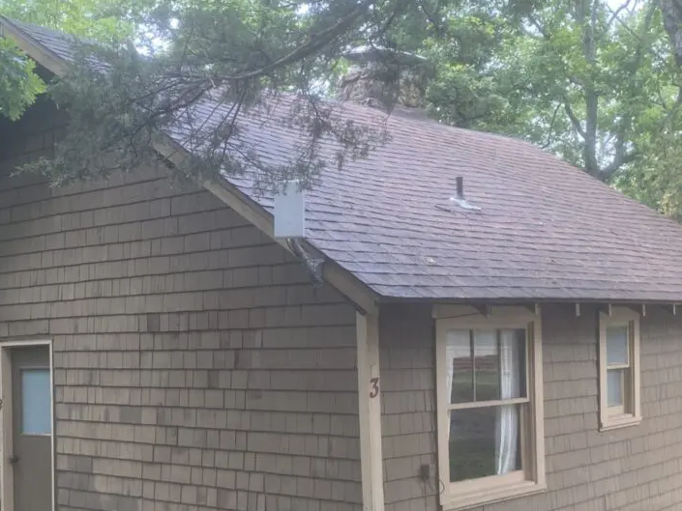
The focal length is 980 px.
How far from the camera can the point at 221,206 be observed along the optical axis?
756cm

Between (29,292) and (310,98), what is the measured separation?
3955mm

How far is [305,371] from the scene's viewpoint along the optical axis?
22.8 feet

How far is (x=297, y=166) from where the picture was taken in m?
6.52

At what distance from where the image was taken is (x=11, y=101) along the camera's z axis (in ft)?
23.1

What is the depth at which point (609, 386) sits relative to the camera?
973 centimetres

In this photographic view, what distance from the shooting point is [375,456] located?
6.56m

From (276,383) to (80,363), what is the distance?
239cm

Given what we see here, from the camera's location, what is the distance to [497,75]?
2628 cm

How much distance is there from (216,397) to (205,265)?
3.43ft

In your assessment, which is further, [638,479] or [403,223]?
[638,479]

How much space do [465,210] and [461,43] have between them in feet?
6.56

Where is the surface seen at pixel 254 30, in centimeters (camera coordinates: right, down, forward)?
(-54, -139, 620)

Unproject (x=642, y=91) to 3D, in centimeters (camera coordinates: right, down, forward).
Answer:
(881, -475, 2984)

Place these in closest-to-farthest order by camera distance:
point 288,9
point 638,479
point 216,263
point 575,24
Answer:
point 288,9 < point 216,263 < point 638,479 < point 575,24

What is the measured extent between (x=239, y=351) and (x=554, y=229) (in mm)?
4032

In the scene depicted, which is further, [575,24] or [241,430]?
[575,24]

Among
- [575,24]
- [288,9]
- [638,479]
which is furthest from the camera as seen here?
[575,24]

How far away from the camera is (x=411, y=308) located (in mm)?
7079

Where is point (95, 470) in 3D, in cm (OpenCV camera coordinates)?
(-217, 190, 835)

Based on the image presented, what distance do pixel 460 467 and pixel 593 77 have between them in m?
23.1

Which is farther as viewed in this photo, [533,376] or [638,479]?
[638,479]

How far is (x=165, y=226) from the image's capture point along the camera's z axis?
7.99 meters
